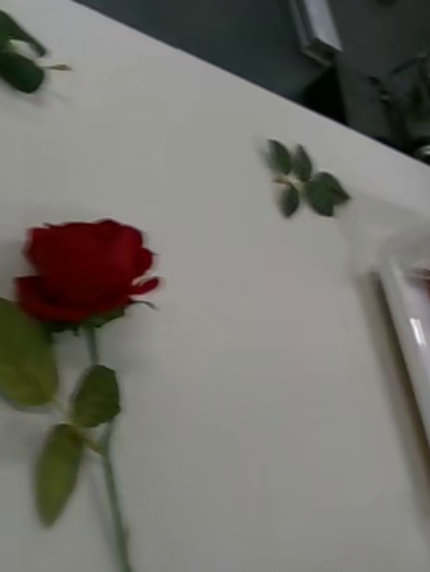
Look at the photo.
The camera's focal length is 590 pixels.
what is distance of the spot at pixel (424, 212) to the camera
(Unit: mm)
About 905 millimetres.
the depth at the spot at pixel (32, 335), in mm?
About 360 millimetres.
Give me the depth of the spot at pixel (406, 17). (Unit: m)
About 3.807 metres.
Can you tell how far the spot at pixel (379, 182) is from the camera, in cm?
About 83.2 centimetres.
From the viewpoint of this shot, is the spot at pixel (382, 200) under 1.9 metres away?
Yes.
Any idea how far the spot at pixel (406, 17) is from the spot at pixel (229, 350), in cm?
About 396.9 centimetres.
